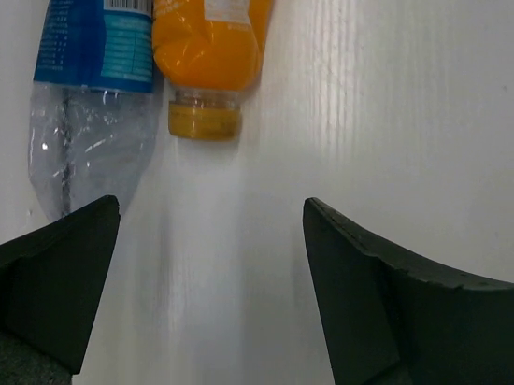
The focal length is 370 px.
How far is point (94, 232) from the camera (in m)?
0.123
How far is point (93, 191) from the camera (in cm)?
23.6
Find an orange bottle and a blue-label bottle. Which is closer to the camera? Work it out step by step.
Orange bottle: at (213, 25), depth: about 16.9 cm
Blue-label bottle: at (93, 67), depth: about 19.7 cm
Depths: 16.9 < 19.7
Closer: orange bottle
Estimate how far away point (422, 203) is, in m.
0.203
